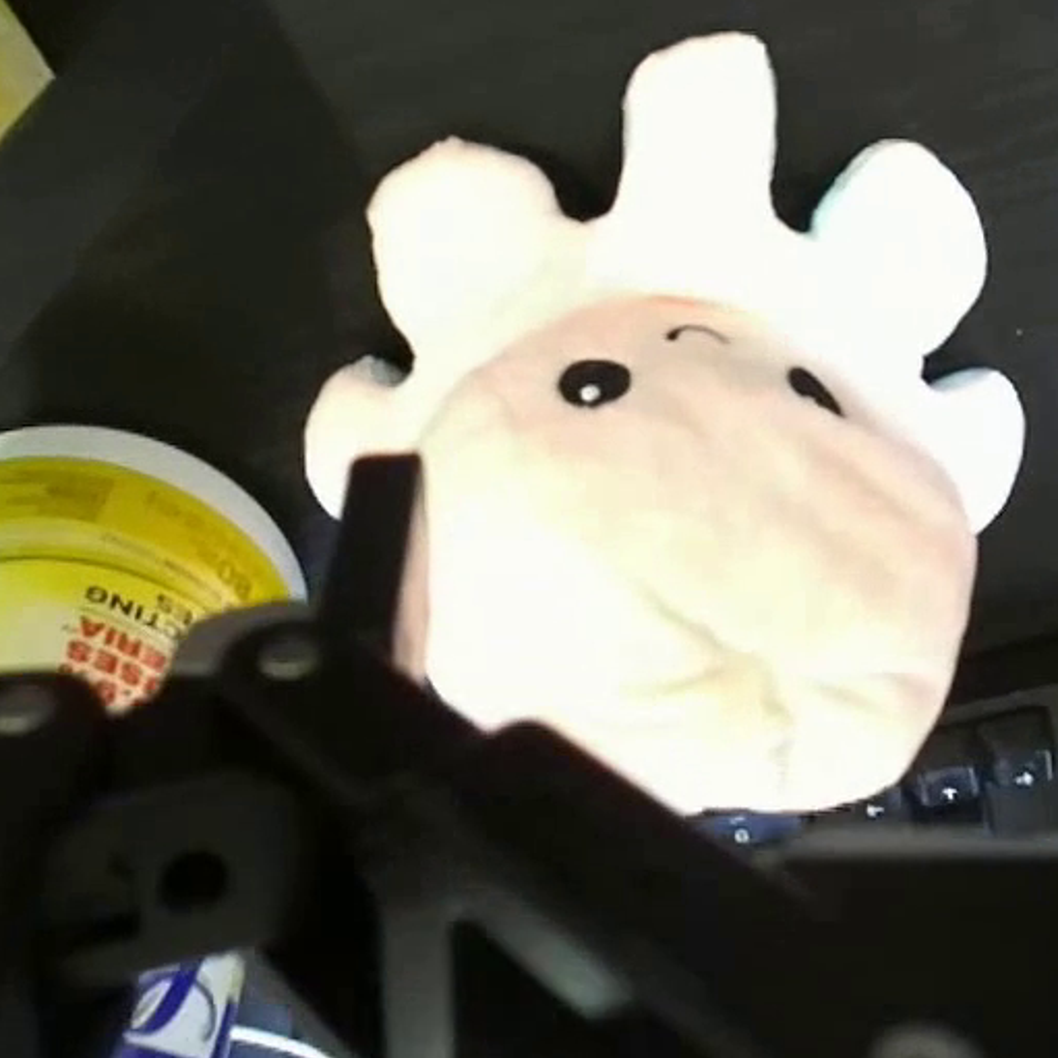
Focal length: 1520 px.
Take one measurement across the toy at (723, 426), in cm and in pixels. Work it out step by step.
Physical span ~ 14.1 cm
Opposite edges: (392, 323), (998, 512)
Span in pixels = sqrt((998 - 392)**2 + (512 - 323)**2) = 635 px
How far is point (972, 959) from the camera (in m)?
0.087
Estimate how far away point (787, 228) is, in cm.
31.6
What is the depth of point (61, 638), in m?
0.294
